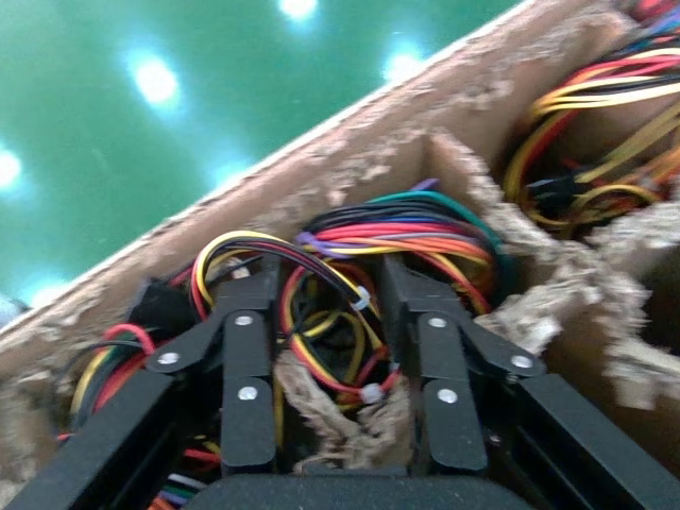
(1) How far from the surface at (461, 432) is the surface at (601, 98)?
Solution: 16.4cm
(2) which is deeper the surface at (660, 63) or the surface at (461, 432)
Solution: The surface at (660, 63)
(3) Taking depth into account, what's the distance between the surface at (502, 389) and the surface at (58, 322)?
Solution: 14.8cm
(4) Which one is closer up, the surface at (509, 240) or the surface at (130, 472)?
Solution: The surface at (130, 472)
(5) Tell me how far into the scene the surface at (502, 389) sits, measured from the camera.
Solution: 10.6cm
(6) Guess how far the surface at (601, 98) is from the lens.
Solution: 19.2cm
